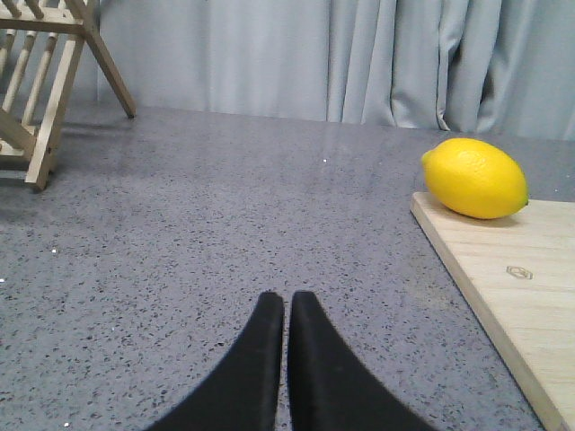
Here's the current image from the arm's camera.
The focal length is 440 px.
the lemon_width = 6 centimetres.
the lemon camera depth = 36 centimetres.
